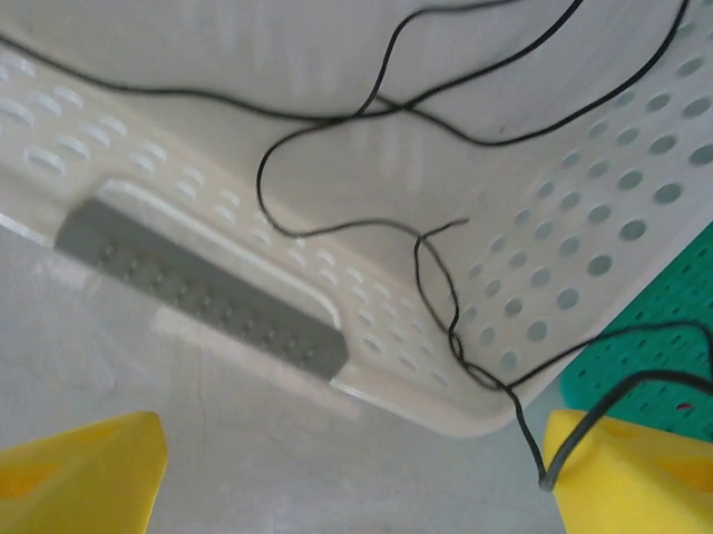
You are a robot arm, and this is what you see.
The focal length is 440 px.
**Lateral offset direction of the white basket at x=580, y=211 relative to the TCP: left or right?**
Right.

**Sideways distance, fingertips to the teal basket at x=680, y=294? A rough figure will do. Say it as you would aloud.**
Right: seven inches.

**What's the along-axis gap between the gripper tips and the teal basket at x=680, y=294? A rough figure will do. Say it as you would aloud.**
Five inches.

**How far forward must the end effector still travel before its fingertips draw even with the white basket at x=580, y=211? A rough figure will do. Say it as you would aloud.**
Three inches.

